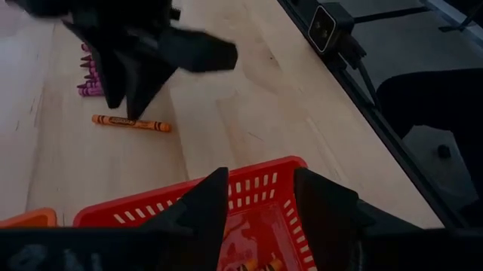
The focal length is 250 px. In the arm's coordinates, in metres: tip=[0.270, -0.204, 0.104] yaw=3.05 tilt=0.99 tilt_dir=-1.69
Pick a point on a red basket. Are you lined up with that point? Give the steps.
Red basket: at (264, 234)
Where the gripper would land if lowered straight down: (251, 242)
Error right in the image: about 0.010 m
Error up in the image: about 0.006 m
Image right, in the arm's axes = (cos(yaw), sin(yaw)) = (cos(3.05), sin(3.05)) = (-0.996, 0.091)
Image up, in the arm's axes = (-sin(yaw), cos(yaw)) = (-0.091, -0.996)
Move = error right * image right + error up * image up = 0.010 * (-0.996, 0.091) + 0.006 * (-0.091, -0.996) = (-0.011, -0.005) m
Target = tip + move = (0.270, -0.204) + (-0.011, -0.005) = (0.259, -0.209) m
Distance to move = sqrt((-0.011)^2 + (-0.005)^2) = 0.012 m
Lined up (within 0.02 m)? 0.012 < 0.02, so yes
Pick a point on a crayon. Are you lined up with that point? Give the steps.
Crayon: at (101, 120)
Where the gripper would land if lowered straight down: (251, 242)
Error right in the image: about -0.157 m
Error up in the image: about 0.119 m
Image right, in the arm's axes = (cos(yaw), sin(yaw)) = (cos(3.05), sin(3.05)) = (-0.996, 0.091)
Image up, in the arm's axes = (-sin(yaw), cos(yaw)) = (-0.091, -0.996)
Move = error right * image right + error up * image up = -0.157 * (-0.996, 0.091) + 0.119 * (-0.091, -0.996) = (0.146, -0.133) m
Target = tip + move = (0.270, -0.204) + (0.146, -0.133) = (0.416, -0.337) m
Distance to move = sqrt(0.146^2 + (-0.133)^2) = 0.197 m
Lined up (within 0.02 m)? 0.197 >= 0.02, so no
